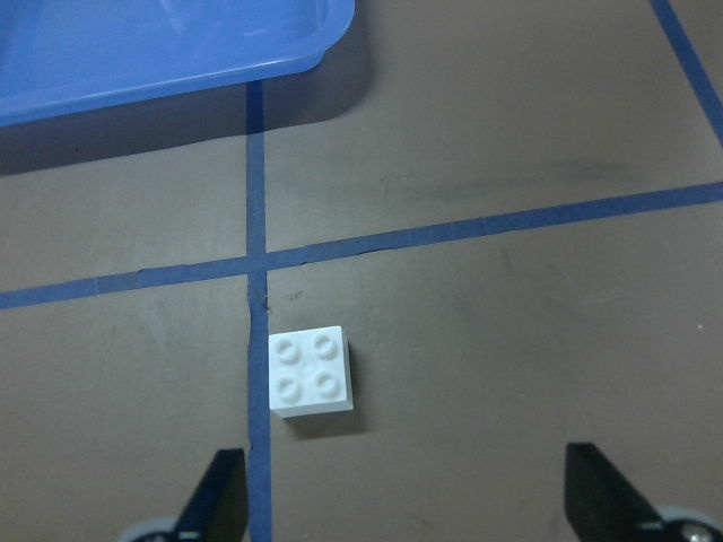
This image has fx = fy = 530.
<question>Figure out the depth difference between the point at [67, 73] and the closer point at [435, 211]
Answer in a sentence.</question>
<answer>In this image, the point at [67, 73] is behind the point at [435, 211] by roughly 8.0cm.</answer>
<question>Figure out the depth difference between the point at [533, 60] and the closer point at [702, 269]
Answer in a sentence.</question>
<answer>In this image, the point at [533, 60] is behind the point at [702, 269] by roughly 6.2cm.</answer>
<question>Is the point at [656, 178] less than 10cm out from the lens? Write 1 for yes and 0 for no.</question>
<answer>0</answer>
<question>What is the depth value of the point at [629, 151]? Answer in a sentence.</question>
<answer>The estimated depth of the point at [629, 151] from the camera is 25.8cm.</answer>
